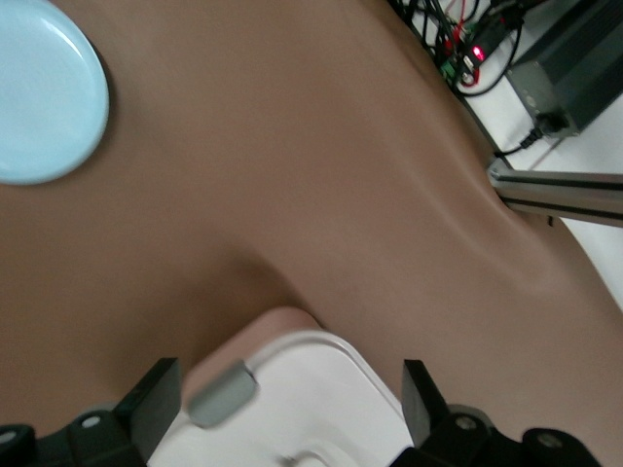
Give the distance from the end effector fingertips to the blue plate at (44,92). In millimetres, please. No need to be exact. Answer in JSON.
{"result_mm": 405}
Distance from the jaw tips to the white lidded box at (321,390) along the approach axis (millimetres)? No need to be exact. Answer in JSON.
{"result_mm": 184}
For alignment with the white lidded box at (321,390), is a rightward move of the end effector required? Answer in JSON.
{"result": true}
